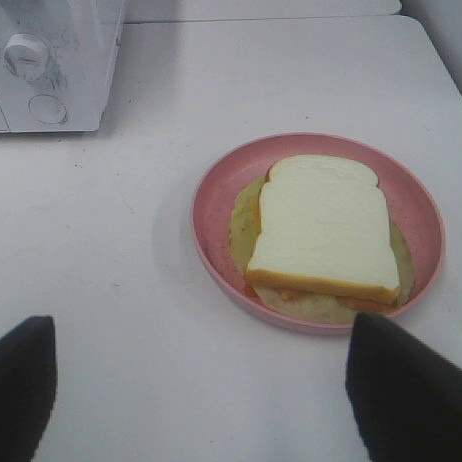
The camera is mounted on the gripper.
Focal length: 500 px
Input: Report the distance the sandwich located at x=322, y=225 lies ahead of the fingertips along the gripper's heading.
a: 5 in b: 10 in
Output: b
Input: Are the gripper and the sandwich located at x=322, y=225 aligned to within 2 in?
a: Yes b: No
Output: b
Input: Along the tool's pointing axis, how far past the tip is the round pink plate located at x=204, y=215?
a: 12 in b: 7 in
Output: a
